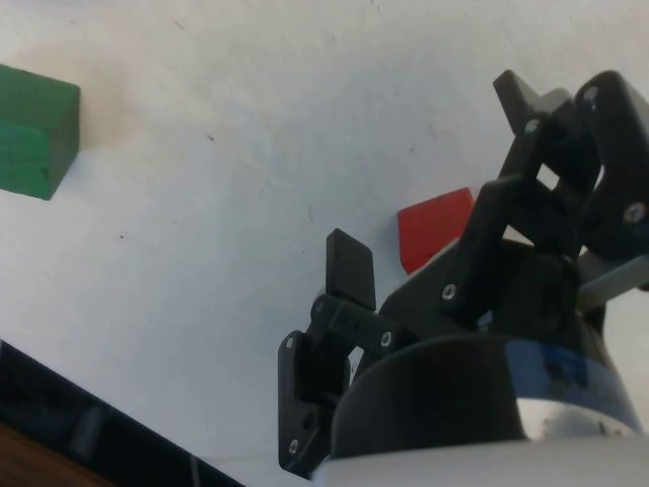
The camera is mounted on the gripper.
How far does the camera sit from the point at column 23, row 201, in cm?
42.1
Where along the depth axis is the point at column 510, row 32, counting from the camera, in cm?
32.7
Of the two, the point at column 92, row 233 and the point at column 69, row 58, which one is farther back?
point at column 92, row 233
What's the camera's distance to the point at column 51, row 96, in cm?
34.7
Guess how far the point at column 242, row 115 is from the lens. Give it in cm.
36.7
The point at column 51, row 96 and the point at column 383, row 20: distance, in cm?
18.8
